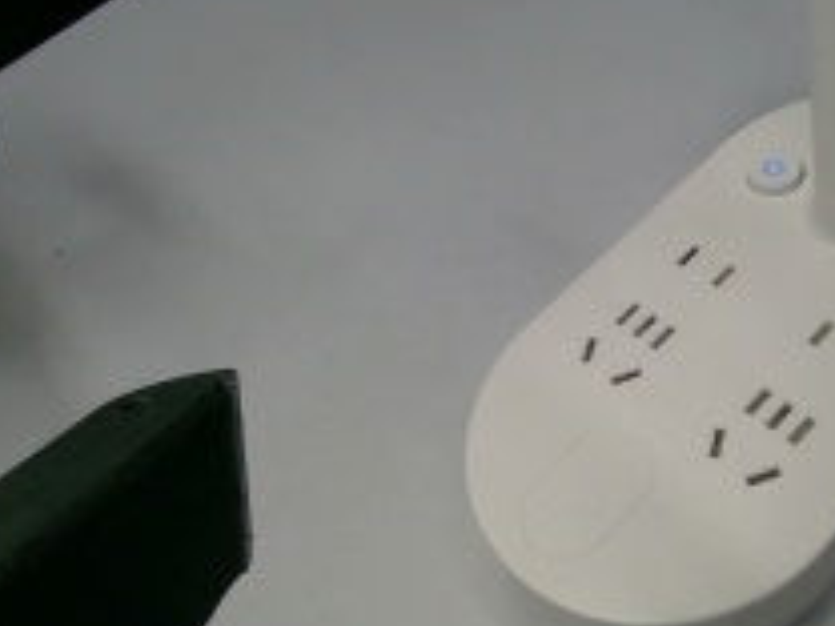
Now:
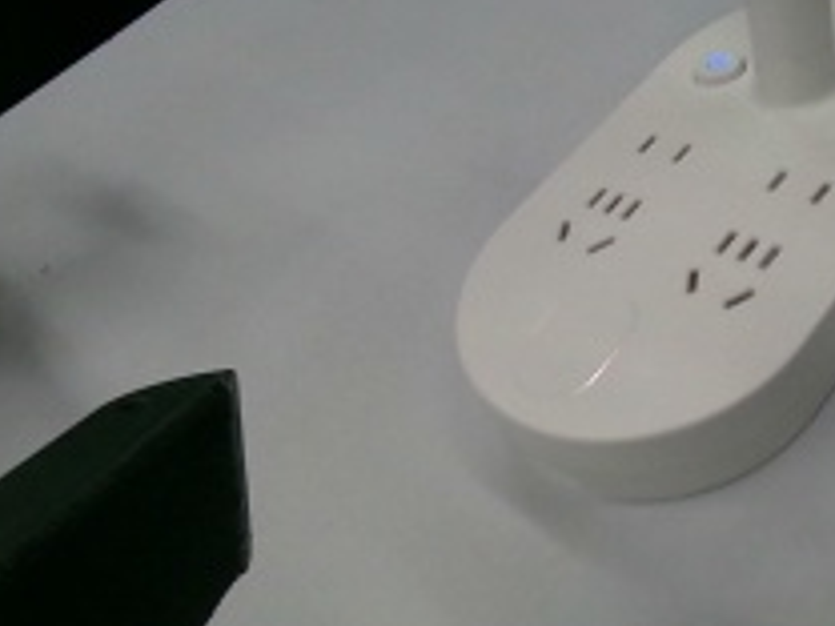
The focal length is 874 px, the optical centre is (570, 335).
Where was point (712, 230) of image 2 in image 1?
[745, 383]
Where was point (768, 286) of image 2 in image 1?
[797, 467]
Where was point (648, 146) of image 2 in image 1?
[689, 259]
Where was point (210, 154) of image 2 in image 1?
[231, 144]
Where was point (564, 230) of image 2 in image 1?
[589, 349]
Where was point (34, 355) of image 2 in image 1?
[38, 353]
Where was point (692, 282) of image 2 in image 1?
[716, 444]
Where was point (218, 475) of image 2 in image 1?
on the gripper
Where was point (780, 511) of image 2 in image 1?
out of view
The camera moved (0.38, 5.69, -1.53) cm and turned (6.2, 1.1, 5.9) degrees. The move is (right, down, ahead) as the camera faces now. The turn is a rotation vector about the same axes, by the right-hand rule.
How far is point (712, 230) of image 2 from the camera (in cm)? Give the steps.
In image 1: (745, 383)
Lens distortion: small
Without the rotation = (745, 383) rotated by (-6.2, -1.1, -5.9) degrees = (738, 461)
Shift in y = 461 - 230 = 231 px
Pixels from centre = 461 - 335 = 126 px
Depth = (focal length · move down - pixels from centre · move ahead) / shift = (874 · 5.69 - 126 · (-1.53)) / 231 = (4973.06 - (-192.78)) / 231 = 5165.84 / 231 = 22.4 cm
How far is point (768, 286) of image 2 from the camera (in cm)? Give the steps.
In image 1: (797, 467)
Lens distortion: small
Without the rotation = (797, 467) rotated by (-6.2, -1.1, -5.9) degrees = (801, 541)
Shift in y = 541 - 286 = 255 px
Pixels from centre = 541 - 335 = 206 px
Depth = (focal length · move down - pixels from centre · move ahead) / shift = (874 · 5.69 - 206 · (-1.53)) / 255 = (4973.06 - (-315.18)) / 255 = 5288.24 / 255 = 20.7 cm
